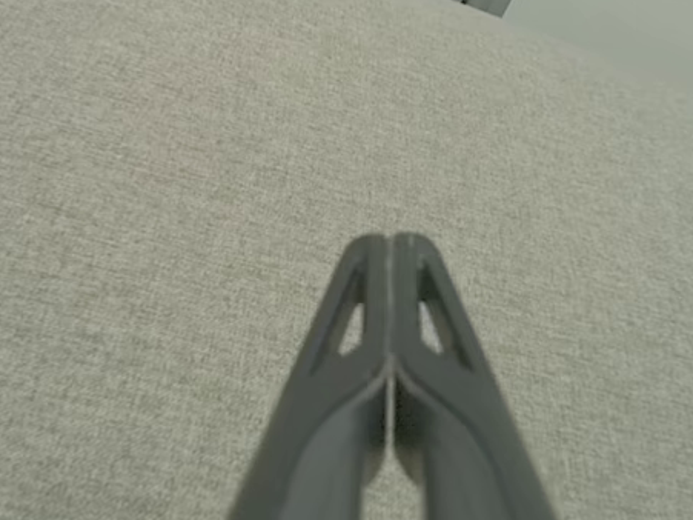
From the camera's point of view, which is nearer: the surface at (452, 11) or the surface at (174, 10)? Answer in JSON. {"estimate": "surface at (174, 10)"}
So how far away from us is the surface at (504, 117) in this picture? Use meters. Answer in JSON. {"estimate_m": 0.316}
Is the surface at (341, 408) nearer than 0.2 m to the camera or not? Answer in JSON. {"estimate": true}
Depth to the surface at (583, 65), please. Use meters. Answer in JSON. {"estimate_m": 0.401}
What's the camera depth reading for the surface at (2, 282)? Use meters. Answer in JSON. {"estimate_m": 0.186}
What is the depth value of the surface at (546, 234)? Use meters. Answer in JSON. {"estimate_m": 0.266}
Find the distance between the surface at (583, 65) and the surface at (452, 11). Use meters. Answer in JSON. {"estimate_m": 0.077}
